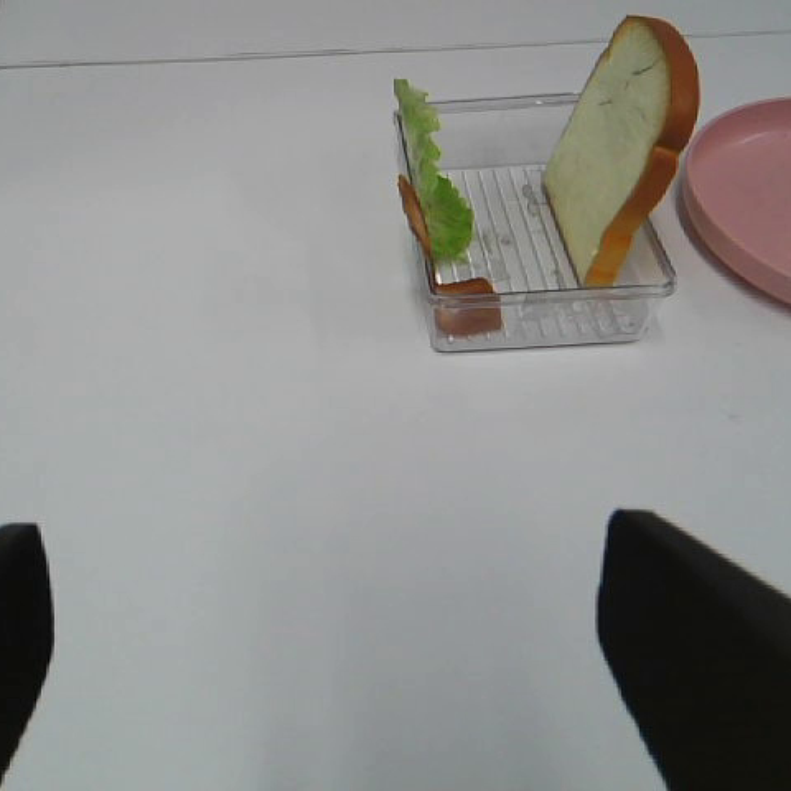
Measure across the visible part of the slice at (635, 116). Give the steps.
Actual span ~ 13.7 cm
Edges: (570, 254), (676, 31)
Apparent span = sqrt((676 - 570)**2 + (254 - 31)**2) = 247 px
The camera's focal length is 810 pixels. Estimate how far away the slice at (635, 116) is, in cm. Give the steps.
Depth = focal length * actual span / apparent span = 810 * 13.7 / 247 = 44.9 cm
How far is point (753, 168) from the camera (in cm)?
56.5
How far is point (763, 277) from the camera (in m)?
0.481
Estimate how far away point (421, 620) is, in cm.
36.6
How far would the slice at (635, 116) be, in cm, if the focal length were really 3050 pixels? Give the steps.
Depth = focal length * actual span / apparent span = 3050 * 13.7 / 247 = 169.2 cm
